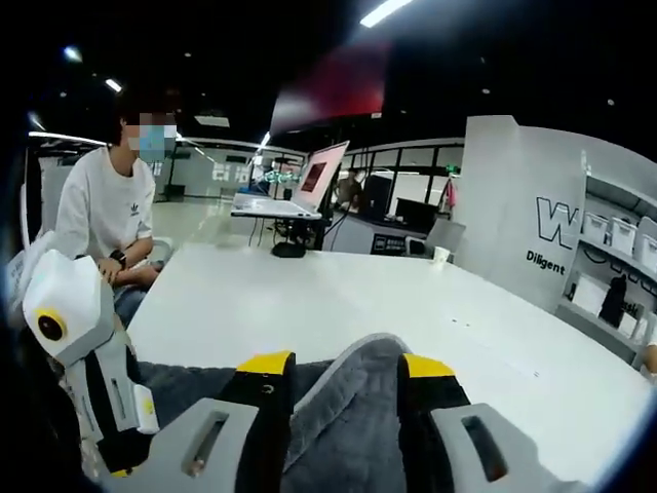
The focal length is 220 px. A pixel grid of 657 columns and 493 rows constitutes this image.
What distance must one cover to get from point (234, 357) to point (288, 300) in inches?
6.97

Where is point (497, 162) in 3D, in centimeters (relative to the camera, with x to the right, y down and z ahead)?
(193.9, -116.7, 196.6)

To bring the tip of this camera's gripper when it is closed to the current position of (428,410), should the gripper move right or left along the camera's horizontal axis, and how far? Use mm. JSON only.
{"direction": "right", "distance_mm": 18}

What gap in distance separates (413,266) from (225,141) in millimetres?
6017

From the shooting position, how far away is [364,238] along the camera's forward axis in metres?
2.482

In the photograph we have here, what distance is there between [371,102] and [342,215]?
2.371 meters

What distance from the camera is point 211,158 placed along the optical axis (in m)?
4.652

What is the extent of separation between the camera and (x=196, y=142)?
169.27 inches

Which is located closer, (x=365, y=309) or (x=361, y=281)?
(x=365, y=309)

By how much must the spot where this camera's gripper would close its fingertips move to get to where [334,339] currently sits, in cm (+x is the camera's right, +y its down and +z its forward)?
(-2.0, 6.4, 17.2)

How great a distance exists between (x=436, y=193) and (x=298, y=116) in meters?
3.524

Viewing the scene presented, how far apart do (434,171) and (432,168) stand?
0.077 metres

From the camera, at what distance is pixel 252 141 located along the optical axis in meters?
4.972

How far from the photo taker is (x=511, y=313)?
1.688ft

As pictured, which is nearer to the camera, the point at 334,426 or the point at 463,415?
the point at 463,415

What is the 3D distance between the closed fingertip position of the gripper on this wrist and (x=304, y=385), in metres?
0.115

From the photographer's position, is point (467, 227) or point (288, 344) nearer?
point (288, 344)

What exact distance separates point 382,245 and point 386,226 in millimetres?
235

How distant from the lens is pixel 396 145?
434.4 cm

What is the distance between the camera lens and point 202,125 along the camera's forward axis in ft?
13.479

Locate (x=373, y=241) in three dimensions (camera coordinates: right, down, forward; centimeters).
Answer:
(37.1, -17.3, 239.8)

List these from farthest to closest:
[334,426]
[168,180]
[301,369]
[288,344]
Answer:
[168,180] > [288,344] > [301,369] > [334,426]

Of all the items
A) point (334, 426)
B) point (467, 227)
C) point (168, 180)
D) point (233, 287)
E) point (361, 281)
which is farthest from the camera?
point (168, 180)

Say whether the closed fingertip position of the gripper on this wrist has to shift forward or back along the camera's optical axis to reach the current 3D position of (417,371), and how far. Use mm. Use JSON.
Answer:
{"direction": "back", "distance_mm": 48}

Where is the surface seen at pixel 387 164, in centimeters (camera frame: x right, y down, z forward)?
(110.7, -215.3, 464.5)

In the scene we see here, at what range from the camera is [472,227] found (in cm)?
230.9

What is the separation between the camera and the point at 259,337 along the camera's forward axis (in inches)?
10.47
